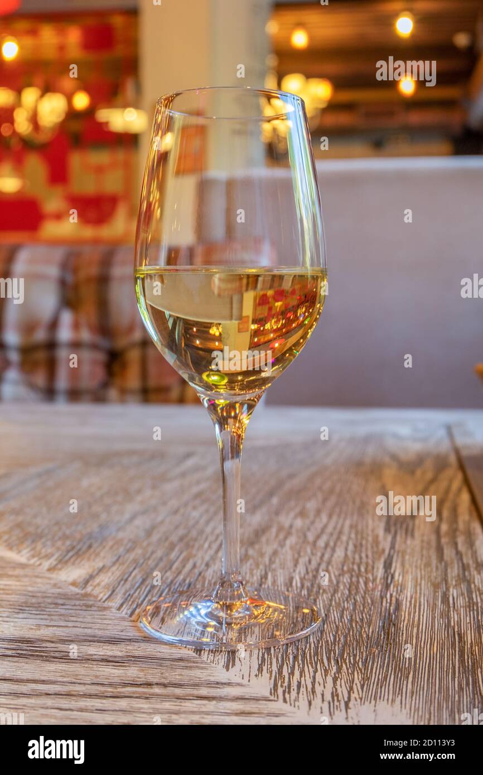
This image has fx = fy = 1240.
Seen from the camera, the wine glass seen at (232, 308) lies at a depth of 48.1 centimeters.
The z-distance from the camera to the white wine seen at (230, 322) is 48.0 centimeters.
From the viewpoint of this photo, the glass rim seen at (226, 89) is 48.2 centimeters away.
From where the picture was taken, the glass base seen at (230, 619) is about 47.5 centimeters away.
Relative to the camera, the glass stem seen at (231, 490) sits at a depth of 48.7 centimeters.
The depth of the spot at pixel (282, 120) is 48.7 centimeters.
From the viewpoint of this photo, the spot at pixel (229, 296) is 48.1 centimeters away.
